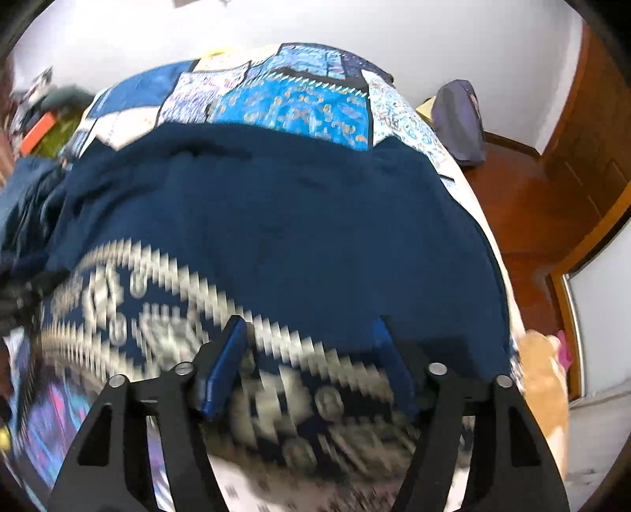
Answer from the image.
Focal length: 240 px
1. depth of the spot at pixel x=356, y=333
About 11.0 centimeters.
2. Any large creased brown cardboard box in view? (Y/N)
N.
3. Point to a grey bag.
x=460, y=118
